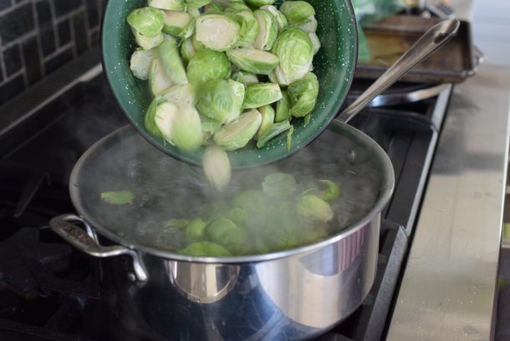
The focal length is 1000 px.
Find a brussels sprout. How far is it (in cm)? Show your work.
Location: (293, 55)
Edge pixels: (288, 84), (296, 28)
Span in the image = √((296 − 288)² + (84 − 28)²) = 57 px
Physical span ≈ 4.9 cm
Distance from the camera = focal length × physical span / span in the image = 1000 × 4.9 / 57 = 86.0 cm
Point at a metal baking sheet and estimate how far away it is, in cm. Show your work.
Location: (405, 37)
Edge pixels: (369, 44), (476, 58)
Span in the image = √((476 − 369)² + (58 − 44)²) = 108 px
Physical span ≈ 14.2 cm
Distance from the camera = focal length × physical span / span in the image = 1000 × 14.2 / 108 = 131.5 cm
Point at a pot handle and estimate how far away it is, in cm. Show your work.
Location: (90, 243)
Edge pixels: (51, 219), (146, 272)
Span in the image = √((146 − 51)² + (272 − 219)²) = 109 px
Physical span ≈ 8.2 cm
Distance from the camera = focal length × physical span / span in the image = 1000 × 8.2 / 109 = 75.2 cm
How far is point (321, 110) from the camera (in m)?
0.89
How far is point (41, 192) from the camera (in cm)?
99.1
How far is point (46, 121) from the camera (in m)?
1.12
